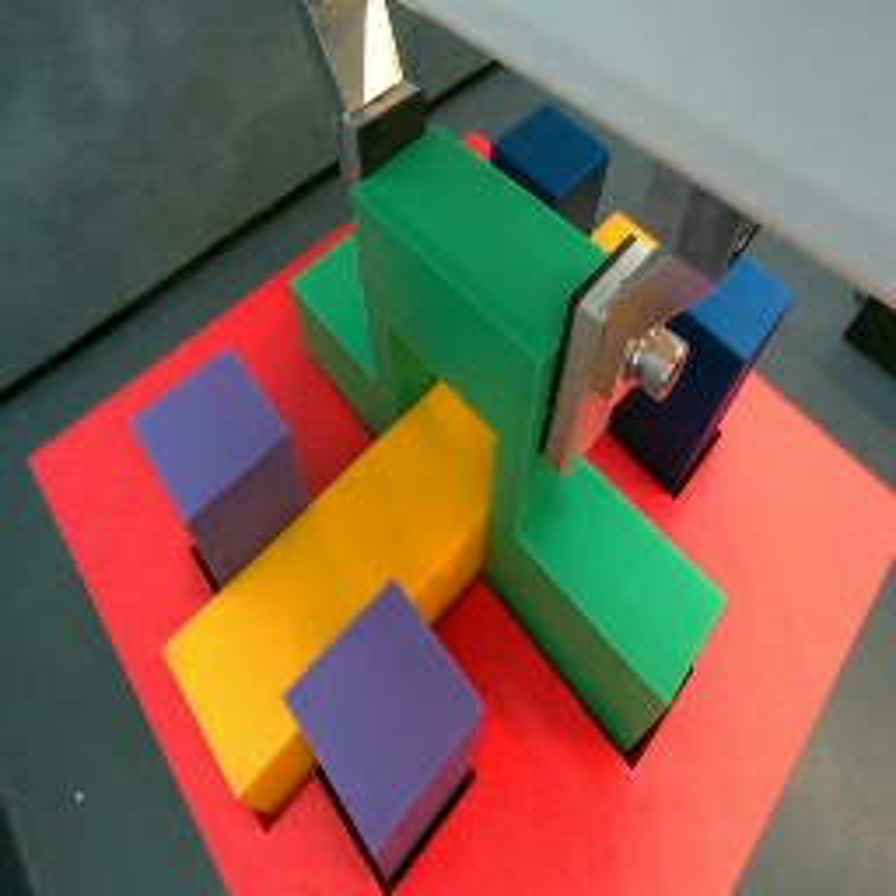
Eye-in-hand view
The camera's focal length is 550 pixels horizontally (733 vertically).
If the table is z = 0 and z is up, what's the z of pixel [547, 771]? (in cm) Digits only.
5.3
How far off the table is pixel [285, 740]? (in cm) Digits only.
8.1
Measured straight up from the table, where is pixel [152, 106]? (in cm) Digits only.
5.5
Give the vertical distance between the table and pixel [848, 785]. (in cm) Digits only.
0.0
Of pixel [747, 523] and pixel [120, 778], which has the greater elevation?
pixel [747, 523]
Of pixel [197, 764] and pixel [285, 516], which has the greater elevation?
pixel [285, 516]
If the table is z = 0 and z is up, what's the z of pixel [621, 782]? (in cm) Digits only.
5.3
